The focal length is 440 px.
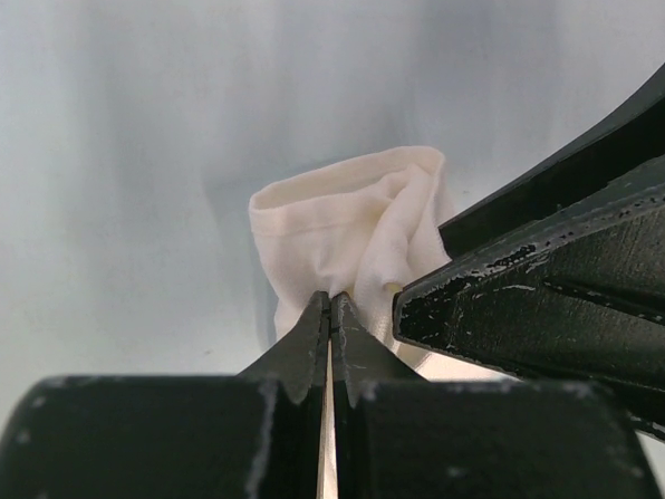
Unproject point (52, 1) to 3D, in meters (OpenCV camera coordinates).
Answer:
(-0.083, -0.073, 0.129)

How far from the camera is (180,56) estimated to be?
0.142m

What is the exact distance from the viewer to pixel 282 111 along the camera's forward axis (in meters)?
0.156

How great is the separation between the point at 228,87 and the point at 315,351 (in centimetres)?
10.0

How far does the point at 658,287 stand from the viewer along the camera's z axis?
0.262ft

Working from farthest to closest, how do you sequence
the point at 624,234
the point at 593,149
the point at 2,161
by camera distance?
the point at 2,161 → the point at 593,149 → the point at 624,234

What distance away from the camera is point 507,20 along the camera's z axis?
18.0 cm

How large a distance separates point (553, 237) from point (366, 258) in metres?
0.067

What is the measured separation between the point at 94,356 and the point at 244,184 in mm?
78

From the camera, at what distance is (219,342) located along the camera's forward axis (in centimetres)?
16.2

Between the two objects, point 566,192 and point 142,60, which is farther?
point 142,60

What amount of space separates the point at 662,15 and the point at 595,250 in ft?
0.658

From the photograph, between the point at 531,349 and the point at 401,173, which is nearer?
the point at 531,349

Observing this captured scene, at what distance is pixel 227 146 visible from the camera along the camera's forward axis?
15.1 centimetres

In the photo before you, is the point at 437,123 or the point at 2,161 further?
the point at 437,123

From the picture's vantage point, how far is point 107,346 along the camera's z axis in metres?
0.149

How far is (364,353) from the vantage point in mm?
92

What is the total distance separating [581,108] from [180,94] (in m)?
0.176

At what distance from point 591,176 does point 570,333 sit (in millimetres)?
45

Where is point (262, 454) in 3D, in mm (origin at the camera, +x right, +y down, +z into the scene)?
(-5, 16, 33)

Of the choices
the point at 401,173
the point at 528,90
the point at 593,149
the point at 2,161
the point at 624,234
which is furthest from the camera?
the point at 528,90

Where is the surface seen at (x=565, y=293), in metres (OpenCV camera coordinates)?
(0.045, 0.008, 0.084)

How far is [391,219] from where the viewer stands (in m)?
0.145
